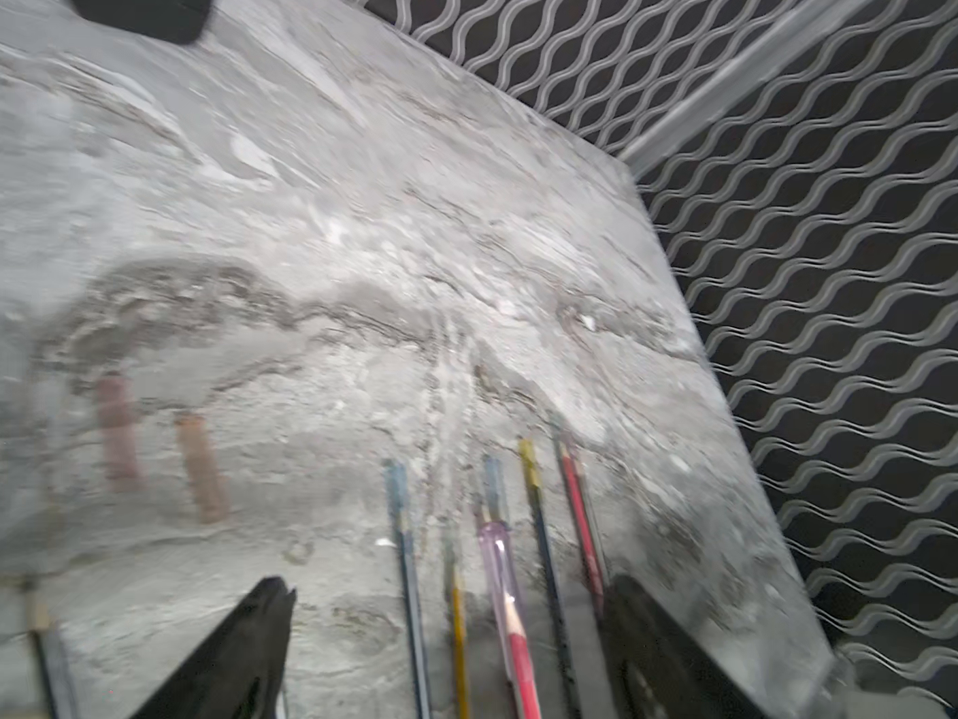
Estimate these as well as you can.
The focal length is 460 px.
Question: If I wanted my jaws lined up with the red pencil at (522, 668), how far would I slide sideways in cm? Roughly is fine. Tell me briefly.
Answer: Roughly 4 cm to the right.

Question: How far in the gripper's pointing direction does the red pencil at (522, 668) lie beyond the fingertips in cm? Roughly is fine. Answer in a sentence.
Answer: It's 10 cm.

